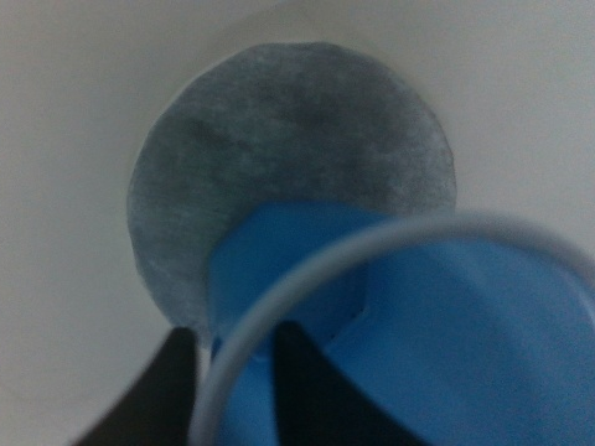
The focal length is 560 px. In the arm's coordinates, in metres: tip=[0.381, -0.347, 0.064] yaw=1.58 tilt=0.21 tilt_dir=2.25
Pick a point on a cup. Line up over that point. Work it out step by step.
Cup: at (443, 335)
Where the gripper would land: (217, 300)
Offset right in the image ≈ 0.067 m
Offset up in the image ≈ -0.019 m
Image right, in the arm's axes = (cos(yaw), sin(yaw)) = (cos(1.58), sin(1.58)) = (-0.009, 1.000)
Image up, in the arm's axes = (-sin(yaw), cos(yaw)) = (-1.000, -0.009)
Move = offset right × image right + offset up × image up = 0.067 × (-0.009, 1.000) + (-0.019) × (-1.000, -0.009) = (0.018, 0.067) m
Target = tip + move = (0.381, -0.347) + (0.018, 0.067) = (0.399, -0.280) m
Length of the move = √(0.018² + 0.067²) = 0.069 m
Lined up before moving (within 0.02 m)? 0.069 ≥ 0.02, so no
